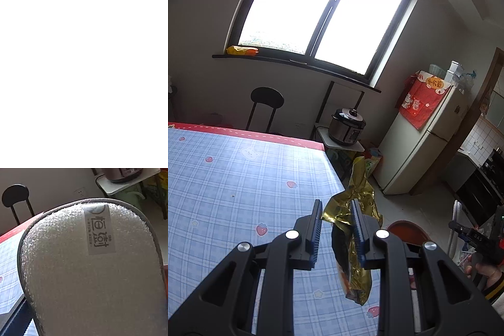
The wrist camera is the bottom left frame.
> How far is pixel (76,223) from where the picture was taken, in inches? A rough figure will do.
4 in.
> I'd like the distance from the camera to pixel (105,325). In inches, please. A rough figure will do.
4 in.
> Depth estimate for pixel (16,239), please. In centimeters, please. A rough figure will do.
58 cm.
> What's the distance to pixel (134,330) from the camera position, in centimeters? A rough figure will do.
9 cm.
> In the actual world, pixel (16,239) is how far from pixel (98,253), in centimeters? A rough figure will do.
53 cm.
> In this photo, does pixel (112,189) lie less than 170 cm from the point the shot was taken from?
Yes.
